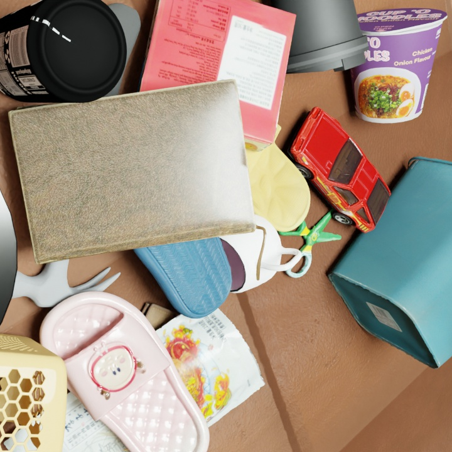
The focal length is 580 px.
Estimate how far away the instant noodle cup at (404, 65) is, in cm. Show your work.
Edge pixels: (398, 8), (398, 122)
Real size ~ 14.5 cm
Apparent size = 122 - 8 = 114 px
Depth = focal length * real size / apparent size = 580 * 14.5 / 114 = 73.8 cm
